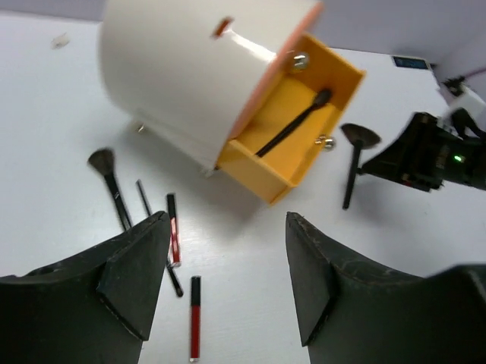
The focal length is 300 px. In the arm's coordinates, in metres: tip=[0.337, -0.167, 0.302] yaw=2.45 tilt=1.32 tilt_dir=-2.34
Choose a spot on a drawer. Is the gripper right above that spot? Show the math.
Drawer: at (270, 176)
Spot straight below the gripper: (169, 281)
Offset right in the picture ~ 0.080 m
Offset up in the picture ~ 0.093 m
Picture right, in the arm's axes = (cos(yaw), sin(yaw)) = (cos(2.45), sin(2.45)) = (-0.770, 0.638)
Picture up, in the arm's axes = (-sin(yaw), cos(yaw)) = (-0.638, -0.770)
Move = offset right * picture right + offset up * picture up = 0.080 * (-0.770, 0.638) + 0.093 * (-0.638, -0.770) = (-0.121, -0.021) m
Target = tip + move = (0.337, -0.167) + (-0.121, -0.021) = (0.216, -0.188) m
Distance to move = sqrt((-0.121)**2 + (-0.021)**2) = 0.123 m
Lined up (within 0.02 m)? 0.123 >= 0.02, so no
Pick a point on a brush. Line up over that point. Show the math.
Brush: at (102, 159)
Spot straight below the gripper: (169, 281)
Offset right in the picture ~ -0.113 m
Offset up in the picture ~ 0.162 m
Picture right, in the arm's axes = (cos(yaw), sin(yaw)) = (cos(2.45), sin(2.45)) = (-0.770, 0.638)
Picture up, in the arm's axes = (-sin(yaw), cos(yaw)) = (-0.638, -0.770)
Move = offset right * picture right + offset up * picture up = -0.113 * (-0.770, 0.638) + 0.162 * (-0.638, -0.770) = (-0.016, -0.197) m
Target = tip + move = (0.337, -0.167) + (-0.016, -0.197) = (0.321, -0.364) m
Distance to move = sqrt((-0.016)**2 + (-0.197)**2) = 0.198 m
Lined up before the move (within 0.02 m)? 0.198 >= 0.02, so no
